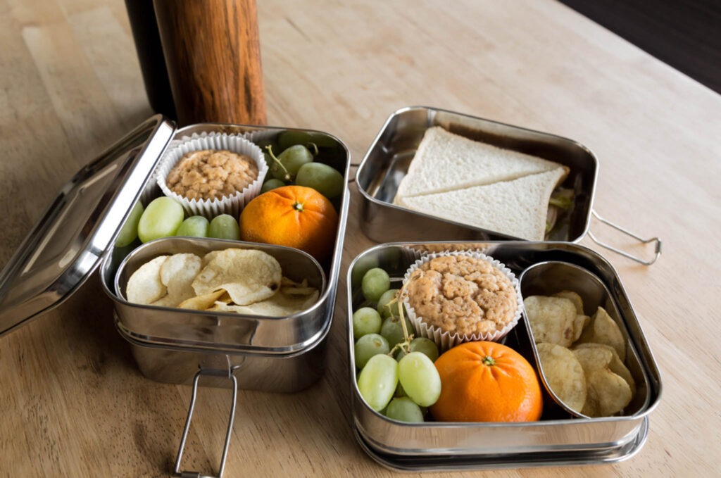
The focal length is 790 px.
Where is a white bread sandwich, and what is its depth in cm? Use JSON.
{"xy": [496, 205], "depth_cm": 59.3}
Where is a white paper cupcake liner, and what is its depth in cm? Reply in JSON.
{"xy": [455, 336], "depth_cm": 46.5}
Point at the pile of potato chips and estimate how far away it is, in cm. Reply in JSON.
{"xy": [220, 283], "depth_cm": 45.5}
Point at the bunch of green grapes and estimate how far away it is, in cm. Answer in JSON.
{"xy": [379, 361], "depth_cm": 43.0}
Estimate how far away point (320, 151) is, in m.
0.578
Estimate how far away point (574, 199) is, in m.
0.612
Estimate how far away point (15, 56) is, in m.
0.756
